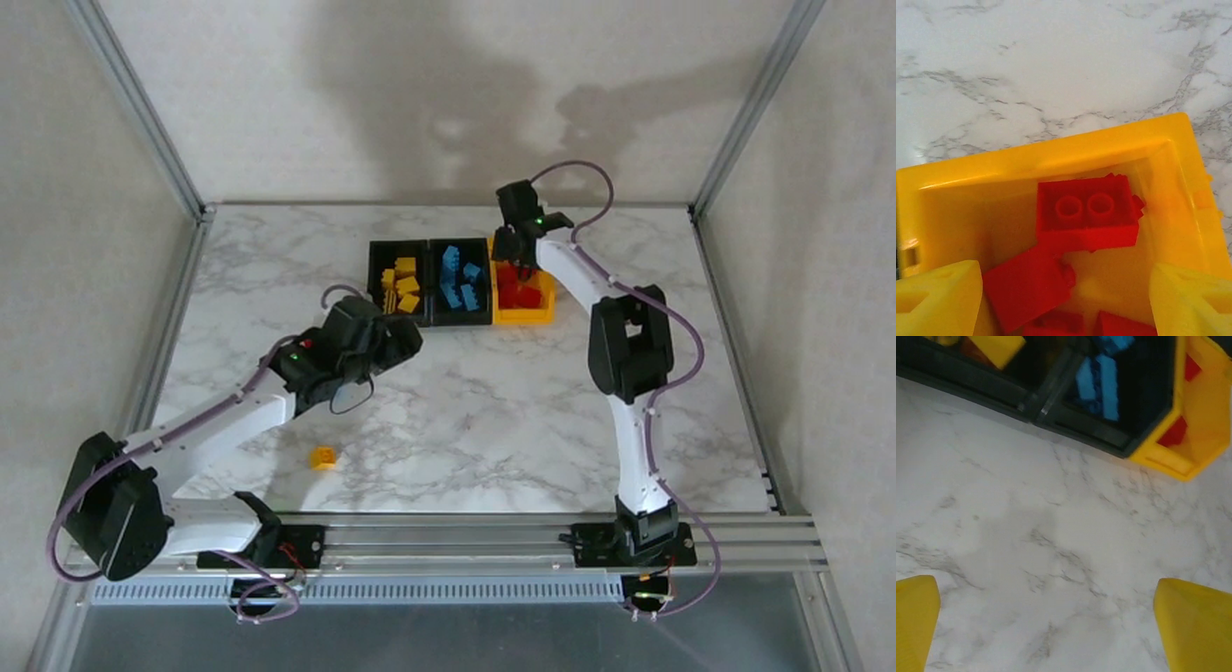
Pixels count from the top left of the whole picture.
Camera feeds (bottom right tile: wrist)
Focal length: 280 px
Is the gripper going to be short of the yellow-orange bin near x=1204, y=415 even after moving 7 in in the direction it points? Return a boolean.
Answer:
True
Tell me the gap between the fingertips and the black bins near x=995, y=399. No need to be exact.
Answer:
16 cm
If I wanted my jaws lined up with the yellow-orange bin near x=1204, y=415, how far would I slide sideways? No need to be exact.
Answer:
Right 20 cm
